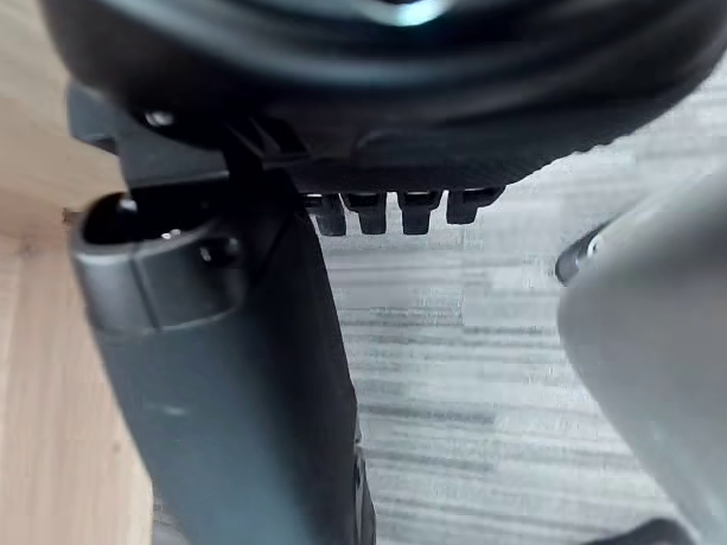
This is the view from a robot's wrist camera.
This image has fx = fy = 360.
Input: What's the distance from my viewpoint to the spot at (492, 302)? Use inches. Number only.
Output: 22.6
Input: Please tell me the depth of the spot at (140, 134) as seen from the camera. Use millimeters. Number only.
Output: 45
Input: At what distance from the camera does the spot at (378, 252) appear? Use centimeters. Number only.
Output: 64.9
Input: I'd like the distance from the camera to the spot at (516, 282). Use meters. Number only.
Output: 0.567
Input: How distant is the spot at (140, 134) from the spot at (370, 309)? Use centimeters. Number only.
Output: 60.1
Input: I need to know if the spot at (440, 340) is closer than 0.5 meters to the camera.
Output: no
